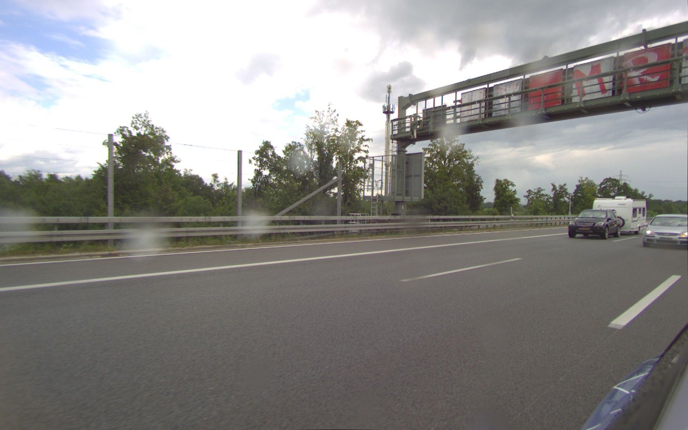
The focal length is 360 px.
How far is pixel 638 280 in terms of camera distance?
7.82 m

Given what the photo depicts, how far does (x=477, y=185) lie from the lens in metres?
56.4

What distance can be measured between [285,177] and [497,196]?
4419 cm

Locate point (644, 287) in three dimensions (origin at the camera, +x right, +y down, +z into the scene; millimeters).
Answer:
(5973, 1442, 6954)

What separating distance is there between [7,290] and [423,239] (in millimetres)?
15378

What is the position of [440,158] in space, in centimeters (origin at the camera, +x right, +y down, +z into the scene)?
(1433, -721, 5058)

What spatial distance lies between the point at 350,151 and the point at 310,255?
27.2 metres

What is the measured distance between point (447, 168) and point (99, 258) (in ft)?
149

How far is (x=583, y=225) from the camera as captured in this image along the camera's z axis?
2114 centimetres

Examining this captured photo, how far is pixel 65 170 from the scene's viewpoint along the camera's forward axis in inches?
478

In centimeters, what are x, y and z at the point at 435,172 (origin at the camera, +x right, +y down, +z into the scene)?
(1345, -523, 4973)

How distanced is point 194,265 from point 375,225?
1238 centimetres

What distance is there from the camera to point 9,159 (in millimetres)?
11192

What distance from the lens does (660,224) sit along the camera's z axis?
16.1 meters

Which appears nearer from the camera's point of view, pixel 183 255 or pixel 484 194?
pixel 183 255

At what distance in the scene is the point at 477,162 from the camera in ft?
199

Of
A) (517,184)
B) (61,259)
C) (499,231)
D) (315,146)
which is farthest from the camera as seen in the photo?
(517,184)

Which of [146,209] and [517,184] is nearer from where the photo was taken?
[146,209]

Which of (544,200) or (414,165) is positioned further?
(544,200)

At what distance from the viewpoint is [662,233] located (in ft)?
51.1

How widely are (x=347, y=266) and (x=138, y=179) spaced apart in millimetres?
24409

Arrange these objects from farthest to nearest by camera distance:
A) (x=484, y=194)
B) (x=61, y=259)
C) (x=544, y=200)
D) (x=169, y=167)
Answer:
(x=544, y=200) → (x=484, y=194) → (x=169, y=167) → (x=61, y=259)

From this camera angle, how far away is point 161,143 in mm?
35936
